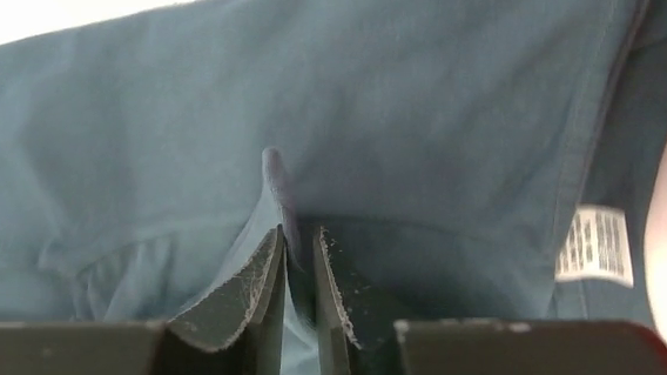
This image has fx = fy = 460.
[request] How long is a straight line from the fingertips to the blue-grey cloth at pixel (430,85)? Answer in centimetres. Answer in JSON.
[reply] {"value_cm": 7.7}
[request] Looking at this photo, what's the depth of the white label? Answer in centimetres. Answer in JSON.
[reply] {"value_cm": 16.9}
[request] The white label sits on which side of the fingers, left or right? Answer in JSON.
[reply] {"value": "right"}
